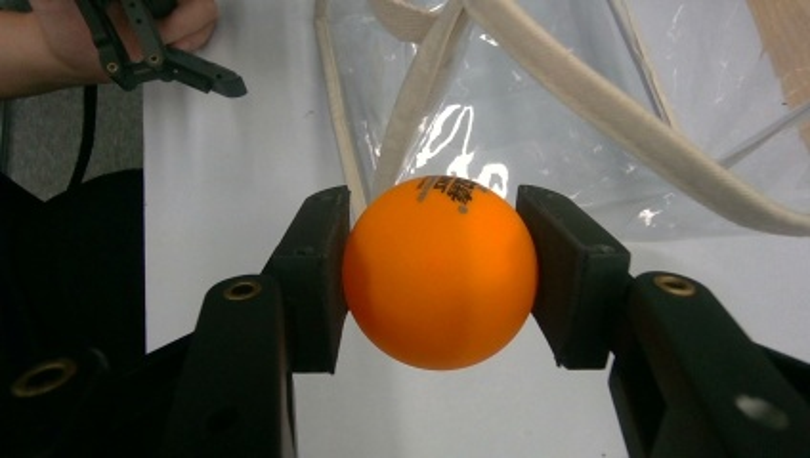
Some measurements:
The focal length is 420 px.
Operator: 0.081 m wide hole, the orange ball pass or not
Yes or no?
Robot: Yes.
